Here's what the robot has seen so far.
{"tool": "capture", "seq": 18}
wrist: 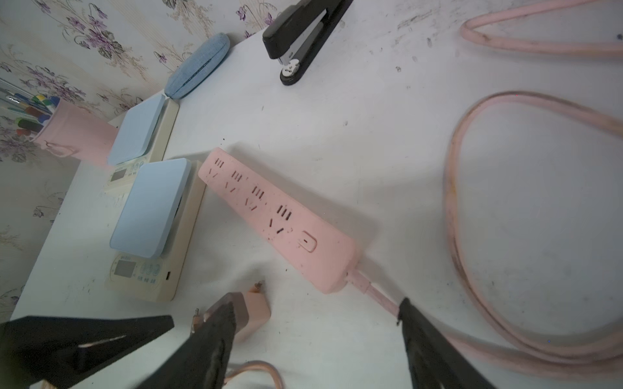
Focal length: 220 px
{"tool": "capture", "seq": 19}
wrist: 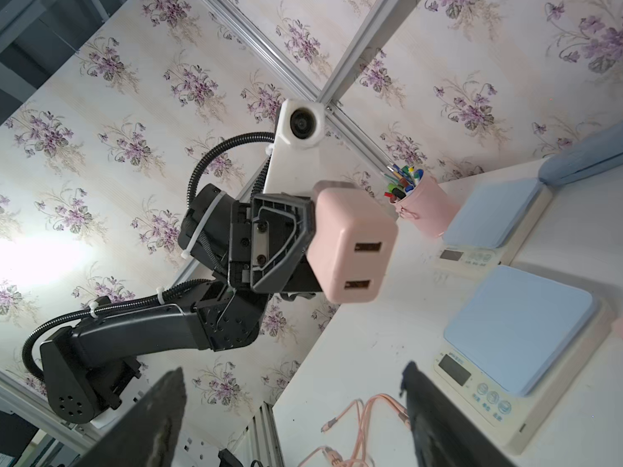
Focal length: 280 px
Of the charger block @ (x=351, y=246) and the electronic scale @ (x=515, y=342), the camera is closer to the charger block.
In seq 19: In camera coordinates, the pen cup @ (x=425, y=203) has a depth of 0.59 meters.
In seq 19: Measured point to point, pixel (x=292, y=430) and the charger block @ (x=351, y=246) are 0.61 meters apart.
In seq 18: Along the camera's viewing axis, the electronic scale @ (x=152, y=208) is 0.29 meters out.
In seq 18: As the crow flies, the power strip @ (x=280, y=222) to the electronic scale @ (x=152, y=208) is 0.21 meters.
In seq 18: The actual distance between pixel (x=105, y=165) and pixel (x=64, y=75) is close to 0.25 meters.
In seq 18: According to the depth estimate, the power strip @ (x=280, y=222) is 0.20 meters from the camera.
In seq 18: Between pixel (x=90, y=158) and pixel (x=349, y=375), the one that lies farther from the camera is pixel (x=90, y=158).
